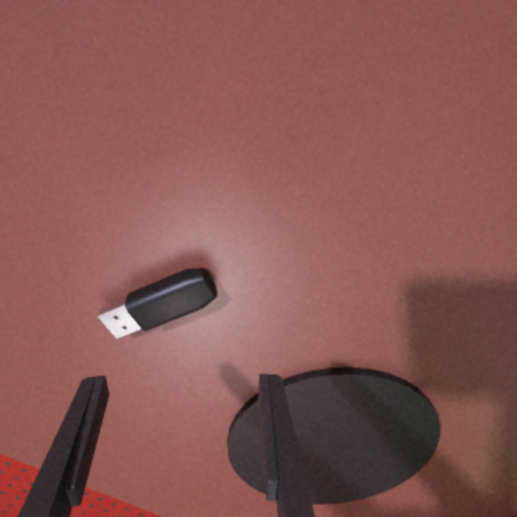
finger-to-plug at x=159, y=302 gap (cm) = 4.2
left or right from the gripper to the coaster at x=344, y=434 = right
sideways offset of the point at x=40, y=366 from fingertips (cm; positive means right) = -6.4
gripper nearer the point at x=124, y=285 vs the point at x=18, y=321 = point at x=124, y=285
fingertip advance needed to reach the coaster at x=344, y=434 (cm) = 4.5
